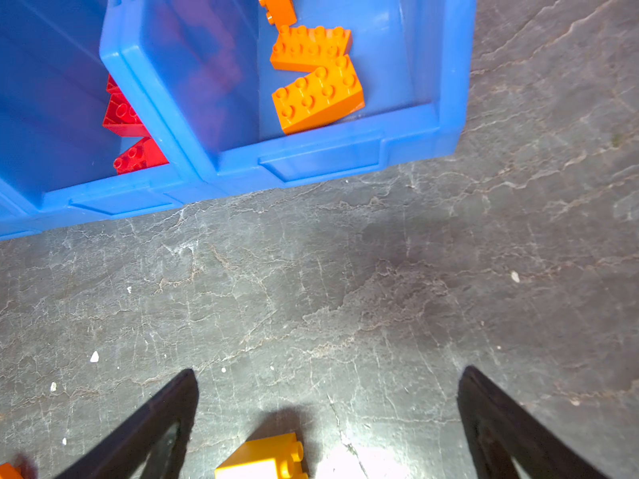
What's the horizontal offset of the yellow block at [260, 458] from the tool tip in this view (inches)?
1.4 inches left
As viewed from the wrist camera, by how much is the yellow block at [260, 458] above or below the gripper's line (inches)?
3.4 inches down
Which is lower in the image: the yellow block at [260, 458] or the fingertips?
the yellow block at [260, 458]
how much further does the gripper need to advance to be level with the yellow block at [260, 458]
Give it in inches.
~0.8 inches
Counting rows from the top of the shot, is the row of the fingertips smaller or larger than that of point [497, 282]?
larger
